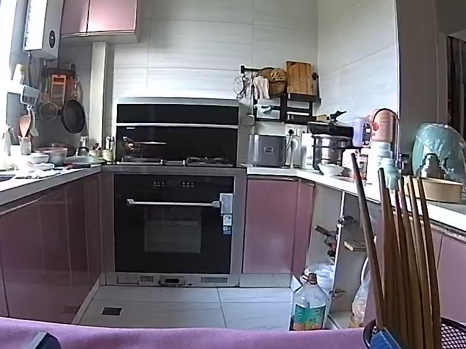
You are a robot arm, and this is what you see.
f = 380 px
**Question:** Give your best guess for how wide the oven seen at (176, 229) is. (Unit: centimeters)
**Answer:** Around 85.0 centimeters across.

